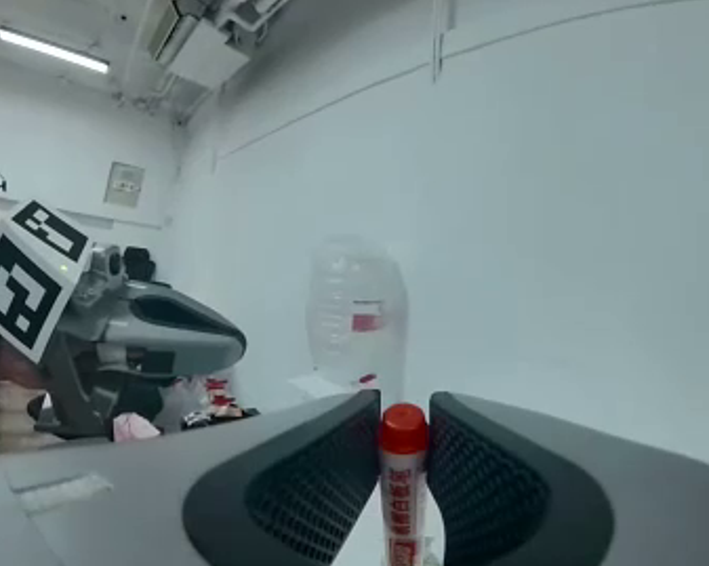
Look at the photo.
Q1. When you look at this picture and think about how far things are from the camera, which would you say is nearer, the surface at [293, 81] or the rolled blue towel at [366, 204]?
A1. Not in frame

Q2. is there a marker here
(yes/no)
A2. Yes

